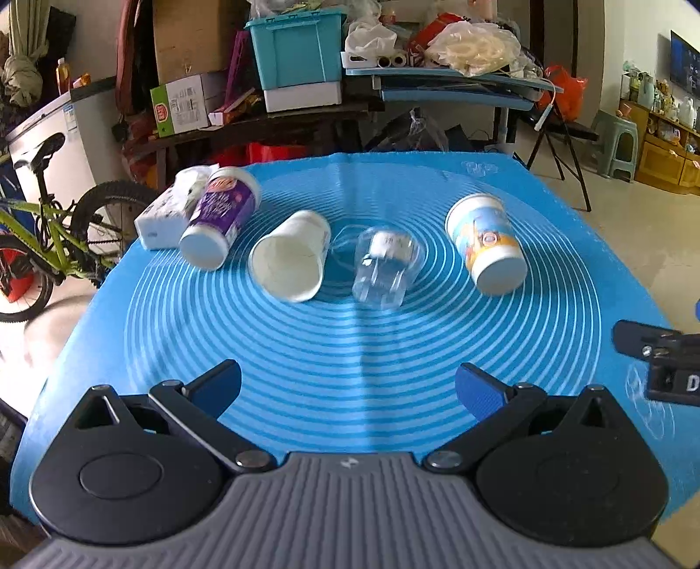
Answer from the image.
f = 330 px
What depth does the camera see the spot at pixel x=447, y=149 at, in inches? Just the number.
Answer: 40.2
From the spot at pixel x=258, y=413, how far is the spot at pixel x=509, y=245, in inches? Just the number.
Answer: 9.2
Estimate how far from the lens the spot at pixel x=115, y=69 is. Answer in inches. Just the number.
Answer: 34.0
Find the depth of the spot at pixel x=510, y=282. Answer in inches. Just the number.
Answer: 10.3
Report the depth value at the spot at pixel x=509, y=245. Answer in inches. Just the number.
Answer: 9.8
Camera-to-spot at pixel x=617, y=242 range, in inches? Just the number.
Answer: 42.4
